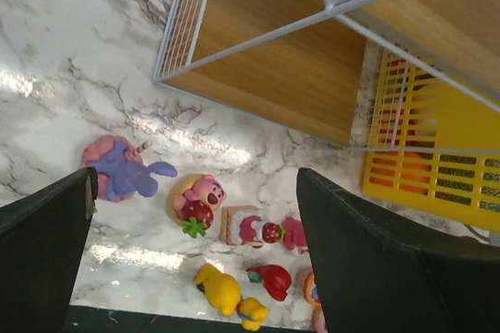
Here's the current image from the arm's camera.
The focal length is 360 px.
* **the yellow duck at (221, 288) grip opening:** 34 mm.
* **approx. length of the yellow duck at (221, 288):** 55 mm.
